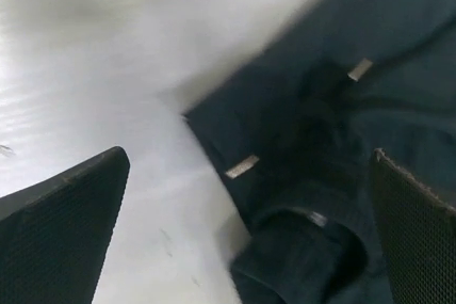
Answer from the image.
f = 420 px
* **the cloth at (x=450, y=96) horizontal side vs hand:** Right
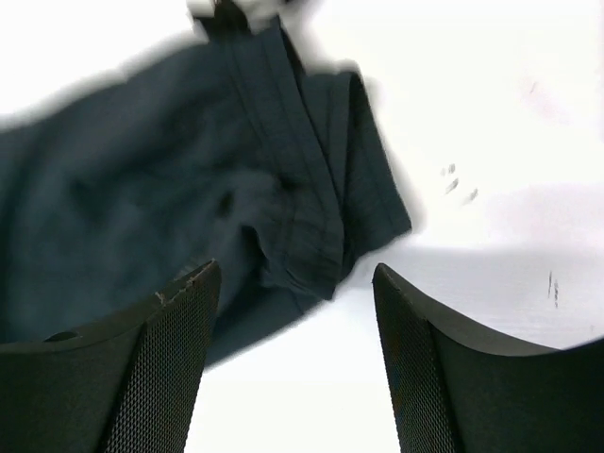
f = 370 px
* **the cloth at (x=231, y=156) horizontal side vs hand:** Left
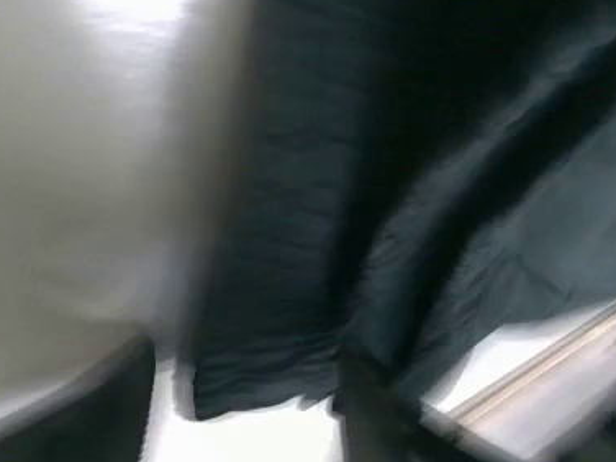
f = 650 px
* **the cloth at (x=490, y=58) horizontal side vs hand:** Right
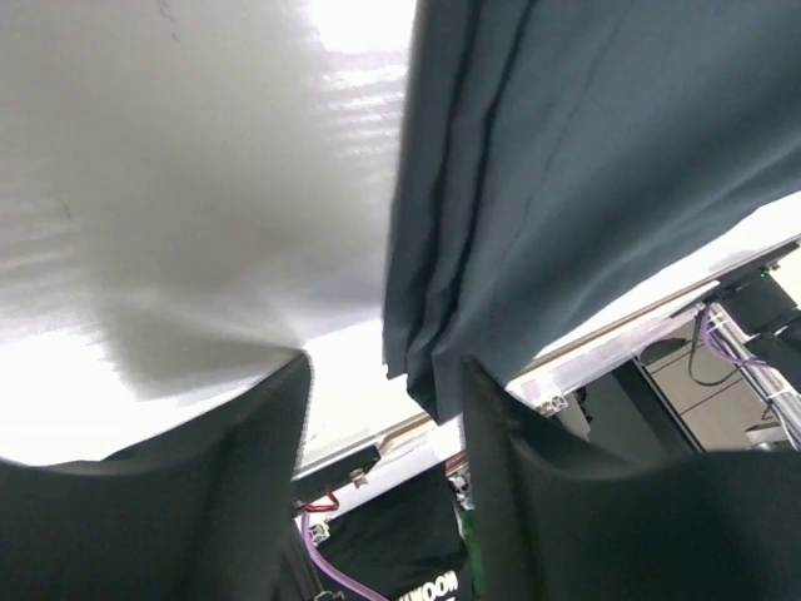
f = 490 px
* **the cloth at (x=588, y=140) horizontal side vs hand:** Right
